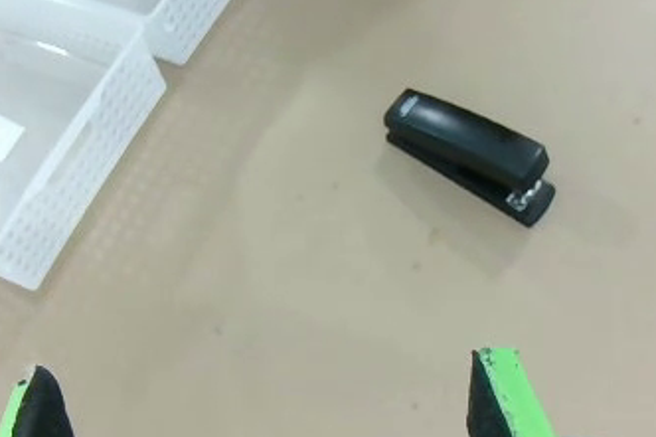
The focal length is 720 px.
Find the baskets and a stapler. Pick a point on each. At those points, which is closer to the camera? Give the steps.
Baskets: at (91, 188), depth ~ 52.1 cm
Stapler: at (471, 157), depth ~ 42.8 cm
Compare the depths: 42.8 < 52.1
Closer: stapler
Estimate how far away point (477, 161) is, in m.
0.426
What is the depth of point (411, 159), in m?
0.487
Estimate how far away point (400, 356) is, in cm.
43.1
